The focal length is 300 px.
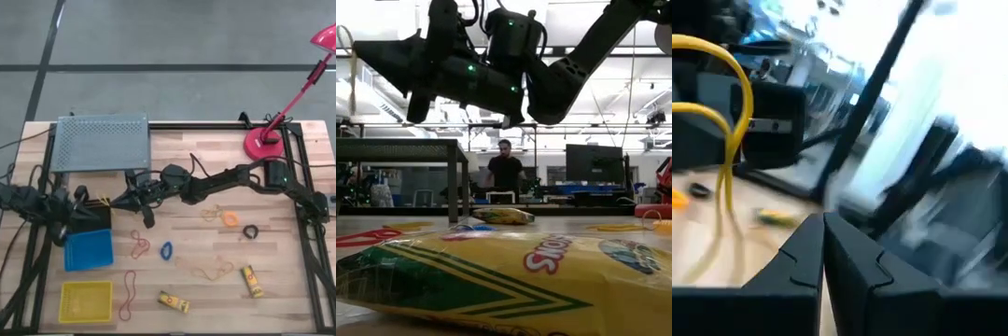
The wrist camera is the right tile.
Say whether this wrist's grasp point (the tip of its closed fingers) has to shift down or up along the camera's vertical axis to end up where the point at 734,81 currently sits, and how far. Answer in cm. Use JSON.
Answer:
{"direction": "up", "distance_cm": 7.0}

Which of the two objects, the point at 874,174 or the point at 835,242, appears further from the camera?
the point at 874,174

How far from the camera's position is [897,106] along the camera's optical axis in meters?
4.301

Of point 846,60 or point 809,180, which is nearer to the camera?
point 809,180

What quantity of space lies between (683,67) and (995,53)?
14.146 ft

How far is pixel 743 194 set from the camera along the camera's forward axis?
2.134 feet

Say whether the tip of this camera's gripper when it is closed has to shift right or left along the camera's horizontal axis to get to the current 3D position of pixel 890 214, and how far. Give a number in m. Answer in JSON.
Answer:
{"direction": "right", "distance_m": 0.153}

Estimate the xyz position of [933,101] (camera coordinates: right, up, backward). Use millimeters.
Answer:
(1201, 870, -4164)

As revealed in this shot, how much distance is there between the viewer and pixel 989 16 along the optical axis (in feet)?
12.407

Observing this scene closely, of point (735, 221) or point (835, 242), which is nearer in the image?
point (835, 242)

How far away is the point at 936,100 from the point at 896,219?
139.13 inches

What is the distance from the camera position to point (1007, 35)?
3.752 m

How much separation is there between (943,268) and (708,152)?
1.721 metres

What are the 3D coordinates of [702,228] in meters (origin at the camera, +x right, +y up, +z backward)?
(-0.215, -0.094, -0.446)

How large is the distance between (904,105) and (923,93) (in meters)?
0.274

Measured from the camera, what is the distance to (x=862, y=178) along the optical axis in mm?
4465

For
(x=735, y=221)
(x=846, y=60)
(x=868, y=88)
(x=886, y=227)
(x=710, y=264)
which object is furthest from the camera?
(x=846, y=60)

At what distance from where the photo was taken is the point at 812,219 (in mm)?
98

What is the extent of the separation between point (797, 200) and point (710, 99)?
0.667 m

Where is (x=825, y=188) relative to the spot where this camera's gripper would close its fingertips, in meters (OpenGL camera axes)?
(-0.036, -0.034, -0.714)

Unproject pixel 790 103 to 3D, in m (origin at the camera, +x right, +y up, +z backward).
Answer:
(-0.037, 0.047, -0.218)

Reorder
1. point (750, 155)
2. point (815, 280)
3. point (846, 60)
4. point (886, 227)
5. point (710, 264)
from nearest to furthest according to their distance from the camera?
point (815, 280)
point (750, 155)
point (710, 264)
point (886, 227)
point (846, 60)

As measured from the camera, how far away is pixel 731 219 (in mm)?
494

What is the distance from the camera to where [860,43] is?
4.320 m

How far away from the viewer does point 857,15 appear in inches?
166.86

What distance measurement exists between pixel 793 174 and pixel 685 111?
836 millimetres

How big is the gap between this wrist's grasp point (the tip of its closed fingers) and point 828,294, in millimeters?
378
